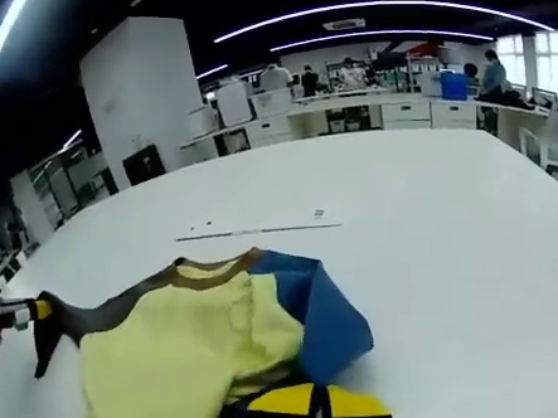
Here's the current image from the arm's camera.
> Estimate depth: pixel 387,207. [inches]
14.2 inches
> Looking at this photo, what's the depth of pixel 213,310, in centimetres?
22.6 centimetres
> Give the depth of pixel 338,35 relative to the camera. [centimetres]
503.4 centimetres
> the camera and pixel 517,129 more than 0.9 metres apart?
yes
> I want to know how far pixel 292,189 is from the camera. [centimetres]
50.6 centimetres
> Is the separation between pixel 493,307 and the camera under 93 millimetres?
no
